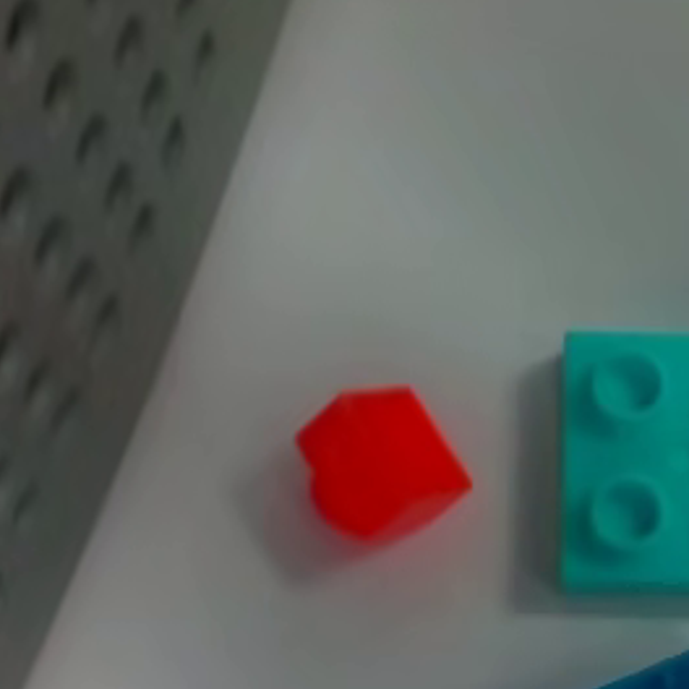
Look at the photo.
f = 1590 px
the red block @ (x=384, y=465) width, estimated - 0.018 meters
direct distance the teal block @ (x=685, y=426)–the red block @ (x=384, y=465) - 0.037 meters
